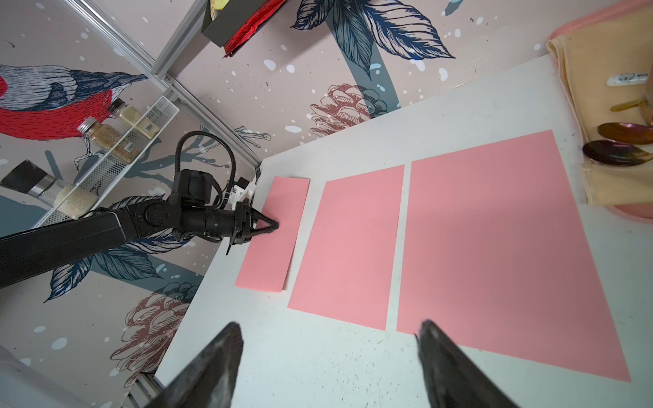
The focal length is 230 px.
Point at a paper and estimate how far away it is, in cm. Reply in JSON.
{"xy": [500, 276], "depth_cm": 28.5}
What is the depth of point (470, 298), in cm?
29.1
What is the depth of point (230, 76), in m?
0.708
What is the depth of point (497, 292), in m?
0.279
